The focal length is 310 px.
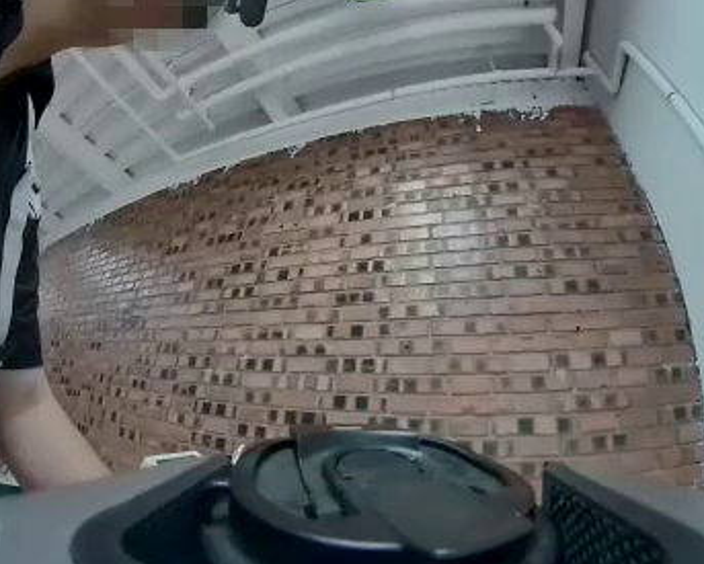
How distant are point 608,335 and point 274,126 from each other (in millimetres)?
1738

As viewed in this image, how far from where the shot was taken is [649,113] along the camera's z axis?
28.85 inches

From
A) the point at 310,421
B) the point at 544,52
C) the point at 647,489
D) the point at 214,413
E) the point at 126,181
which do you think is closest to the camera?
the point at 647,489

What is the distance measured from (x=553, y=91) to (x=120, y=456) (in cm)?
271.0

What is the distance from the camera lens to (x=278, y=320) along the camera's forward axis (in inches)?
45.43

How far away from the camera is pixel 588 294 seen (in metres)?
0.795

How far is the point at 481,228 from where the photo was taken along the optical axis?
1024 millimetres

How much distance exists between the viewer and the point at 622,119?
3.017ft

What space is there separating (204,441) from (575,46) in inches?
93.14

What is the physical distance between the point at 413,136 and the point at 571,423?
1297 mm

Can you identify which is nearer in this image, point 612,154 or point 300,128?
point 612,154

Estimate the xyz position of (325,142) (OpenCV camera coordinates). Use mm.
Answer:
(-145, -719, 1552)

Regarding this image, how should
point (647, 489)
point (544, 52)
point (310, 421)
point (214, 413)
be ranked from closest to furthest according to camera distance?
point (647, 489), point (310, 421), point (214, 413), point (544, 52)

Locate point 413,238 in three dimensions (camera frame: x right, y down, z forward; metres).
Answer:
(0.220, -0.158, 1.102)

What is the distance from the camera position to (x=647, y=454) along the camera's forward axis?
1.779 ft

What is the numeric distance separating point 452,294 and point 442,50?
1.411m

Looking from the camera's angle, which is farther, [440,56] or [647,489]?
[440,56]

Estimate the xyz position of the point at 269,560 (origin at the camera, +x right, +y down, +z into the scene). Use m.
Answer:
(-0.022, 0.068, 0.059)

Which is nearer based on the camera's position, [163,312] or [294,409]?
[294,409]

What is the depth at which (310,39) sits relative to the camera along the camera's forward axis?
1.469 m

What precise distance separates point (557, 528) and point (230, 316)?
130.9 centimetres

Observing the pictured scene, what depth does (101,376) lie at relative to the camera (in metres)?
1.443

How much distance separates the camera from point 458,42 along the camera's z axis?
4.576ft
